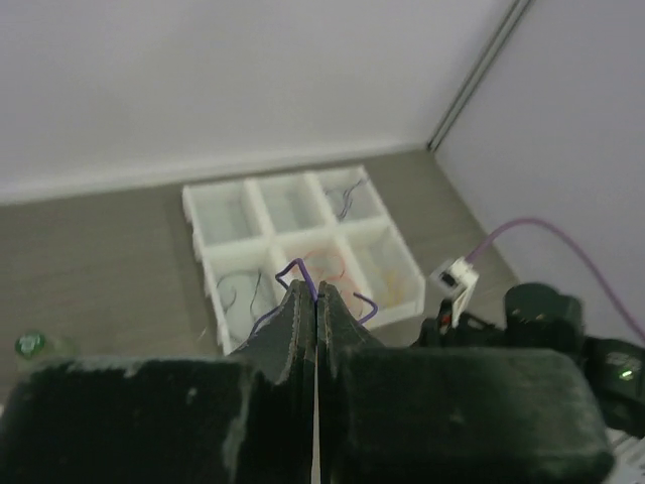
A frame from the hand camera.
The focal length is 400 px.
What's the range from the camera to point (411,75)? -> 84.2 centimeters
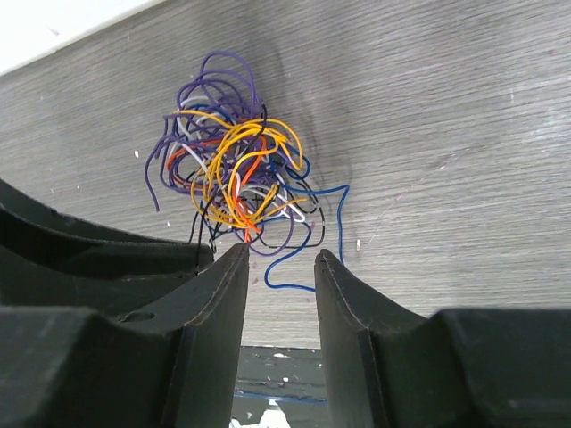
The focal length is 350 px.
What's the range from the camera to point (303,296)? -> 27.9 centimeters
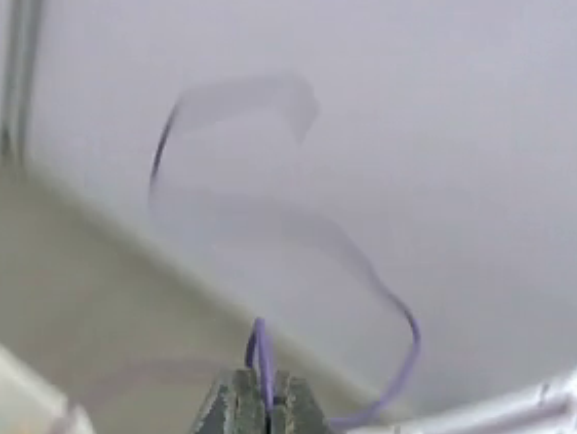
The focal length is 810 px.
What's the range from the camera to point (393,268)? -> 88.9 centimeters
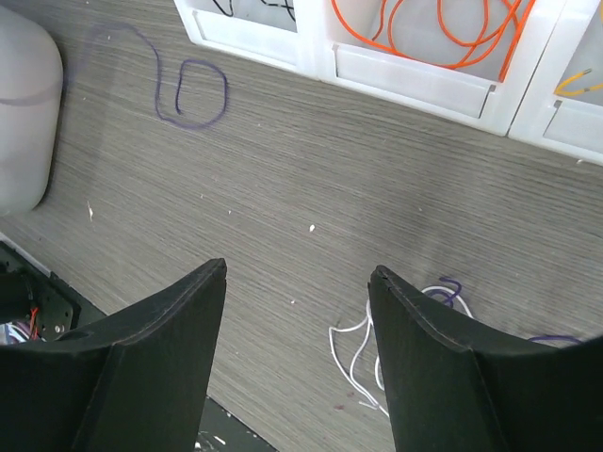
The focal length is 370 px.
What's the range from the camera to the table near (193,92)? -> 33.3 centimeters
